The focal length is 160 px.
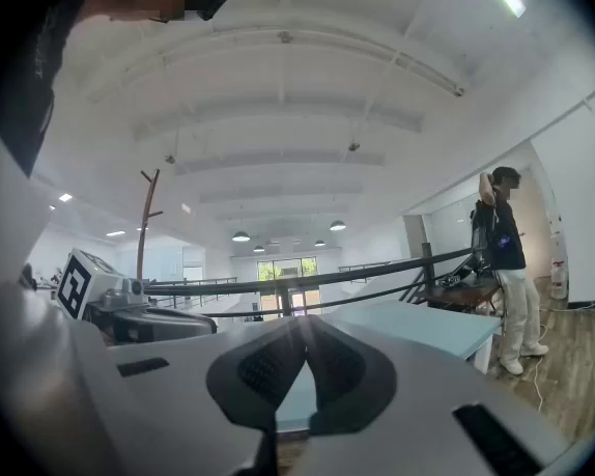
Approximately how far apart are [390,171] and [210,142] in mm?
4390

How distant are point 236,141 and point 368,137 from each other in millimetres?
2876

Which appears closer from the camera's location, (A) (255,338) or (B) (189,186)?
(A) (255,338)

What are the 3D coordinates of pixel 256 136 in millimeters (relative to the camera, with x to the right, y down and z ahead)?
(-882, -2125, 2920)

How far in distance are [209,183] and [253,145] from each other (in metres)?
1.74

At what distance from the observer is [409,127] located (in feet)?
7.61

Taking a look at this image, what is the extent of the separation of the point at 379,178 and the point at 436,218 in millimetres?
2283

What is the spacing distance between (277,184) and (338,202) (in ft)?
7.97

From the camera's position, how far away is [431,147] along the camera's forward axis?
7.229 ft

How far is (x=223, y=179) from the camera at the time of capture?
397.8 cm

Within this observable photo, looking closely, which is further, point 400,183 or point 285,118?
point 400,183

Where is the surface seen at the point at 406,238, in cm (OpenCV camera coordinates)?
(309.6, -0.6, 384.1)

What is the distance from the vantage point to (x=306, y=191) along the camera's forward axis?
4860 millimetres

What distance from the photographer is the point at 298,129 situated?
111.58 inches

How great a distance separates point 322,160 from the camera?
368.2cm

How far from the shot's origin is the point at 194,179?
3.72 metres

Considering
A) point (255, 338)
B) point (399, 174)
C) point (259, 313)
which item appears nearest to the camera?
point (255, 338)

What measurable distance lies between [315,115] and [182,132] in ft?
8.30

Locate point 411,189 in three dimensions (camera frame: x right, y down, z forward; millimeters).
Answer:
(2609, -1146, 3011)

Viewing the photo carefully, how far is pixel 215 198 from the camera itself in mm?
4495

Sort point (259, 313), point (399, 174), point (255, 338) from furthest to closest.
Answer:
point (399, 174) > point (259, 313) > point (255, 338)

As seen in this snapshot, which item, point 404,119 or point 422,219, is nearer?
point 404,119

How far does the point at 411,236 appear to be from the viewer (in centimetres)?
395.5
